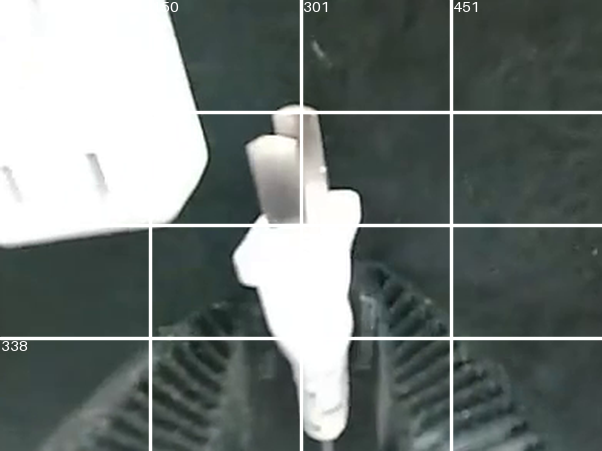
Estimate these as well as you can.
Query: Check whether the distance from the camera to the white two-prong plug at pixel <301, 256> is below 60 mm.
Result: No
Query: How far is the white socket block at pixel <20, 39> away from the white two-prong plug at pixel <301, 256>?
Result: The white socket block at pixel <20, 39> and the white two-prong plug at pixel <301, 256> are 48 mm apart.
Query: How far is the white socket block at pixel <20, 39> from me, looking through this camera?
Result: The white socket block at pixel <20, 39> appears at a camera distance of 83 mm.
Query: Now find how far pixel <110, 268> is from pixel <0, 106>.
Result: Taking depth into account, pixel <0, 106> and pixel <110, 268> are 39 mm apart.
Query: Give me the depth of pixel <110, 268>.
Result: The distance between the lens and pixel <110, 268> is 119 mm.
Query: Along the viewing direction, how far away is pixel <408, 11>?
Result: The depth of pixel <408, 11> is 94 mm.
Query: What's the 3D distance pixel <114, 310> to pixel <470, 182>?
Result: As the crow flies, pixel <114, 310> to pixel <470, 182> is 64 mm.
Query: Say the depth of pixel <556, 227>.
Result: Pixel <556, 227> appears at a camera distance of 108 mm.
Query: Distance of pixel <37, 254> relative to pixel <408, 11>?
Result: The direct distance between pixel <408, 11> and pixel <37, 254> works out to 71 mm.
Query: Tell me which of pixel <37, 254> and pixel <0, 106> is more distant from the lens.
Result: Measured from the camera, the farther of pixel <37, 254> and pixel <0, 106> is pixel <37, 254>.
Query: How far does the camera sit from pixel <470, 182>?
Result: The estimated depth of pixel <470, 182> from the camera is 106 mm.
